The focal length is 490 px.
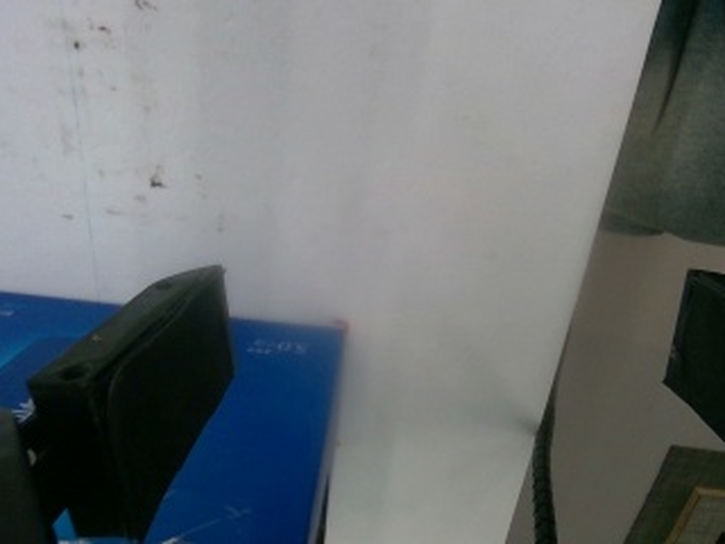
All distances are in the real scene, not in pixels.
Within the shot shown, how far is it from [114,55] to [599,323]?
3.292ft

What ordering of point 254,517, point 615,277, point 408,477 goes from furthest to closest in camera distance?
1. point 615,277
2. point 408,477
3. point 254,517

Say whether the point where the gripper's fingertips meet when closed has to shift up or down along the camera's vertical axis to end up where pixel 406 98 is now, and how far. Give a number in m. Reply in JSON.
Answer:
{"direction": "up", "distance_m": 0.100}

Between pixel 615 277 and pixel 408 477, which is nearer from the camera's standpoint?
pixel 408 477

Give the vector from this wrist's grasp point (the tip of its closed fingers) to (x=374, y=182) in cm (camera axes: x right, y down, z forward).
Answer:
(-1.1, -5.8, 16.7)

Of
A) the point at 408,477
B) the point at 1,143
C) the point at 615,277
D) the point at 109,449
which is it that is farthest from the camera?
the point at 615,277

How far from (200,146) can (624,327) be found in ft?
3.282

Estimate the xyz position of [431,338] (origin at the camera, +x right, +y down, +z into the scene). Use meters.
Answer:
(0.045, 0.043, 0.315)

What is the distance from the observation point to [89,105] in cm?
27.3

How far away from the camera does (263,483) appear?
205mm

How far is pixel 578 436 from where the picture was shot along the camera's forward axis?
1127 millimetres

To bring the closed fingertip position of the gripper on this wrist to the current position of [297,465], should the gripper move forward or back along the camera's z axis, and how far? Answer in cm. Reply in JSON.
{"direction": "forward", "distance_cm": 10.2}

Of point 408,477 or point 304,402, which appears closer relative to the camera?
point 304,402

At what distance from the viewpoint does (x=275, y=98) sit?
266 mm

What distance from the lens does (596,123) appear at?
260 millimetres

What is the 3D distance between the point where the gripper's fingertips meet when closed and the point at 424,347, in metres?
0.211

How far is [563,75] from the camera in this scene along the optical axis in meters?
0.252

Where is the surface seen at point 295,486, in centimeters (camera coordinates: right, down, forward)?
(-2.7, 8.8, 20.5)

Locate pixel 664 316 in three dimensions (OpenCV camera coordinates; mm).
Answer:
(650, 95, 1004)

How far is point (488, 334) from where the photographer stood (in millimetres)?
311

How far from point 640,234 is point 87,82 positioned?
0.434 m

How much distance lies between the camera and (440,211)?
284 mm

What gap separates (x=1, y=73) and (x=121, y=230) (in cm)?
9.6

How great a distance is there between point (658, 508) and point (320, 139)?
4.596ft

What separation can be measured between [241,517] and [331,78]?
21.0 cm

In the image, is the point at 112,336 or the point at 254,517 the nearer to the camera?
the point at 112,336

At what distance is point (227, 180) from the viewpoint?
0.932 feet
